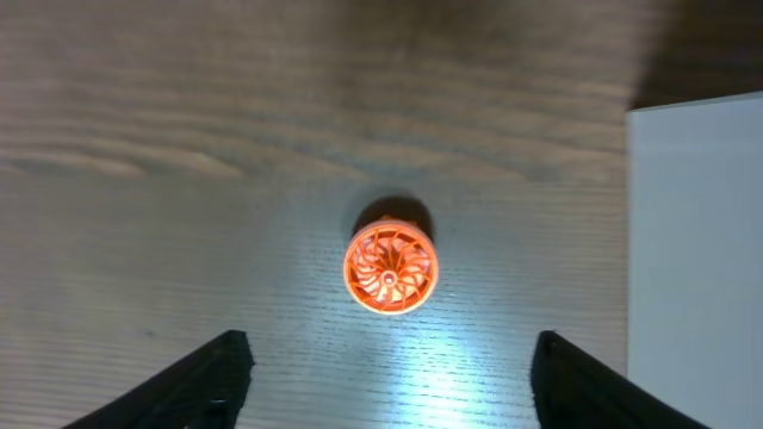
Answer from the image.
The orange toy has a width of 50 millimetres.
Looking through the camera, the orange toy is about 203 millimetres away.
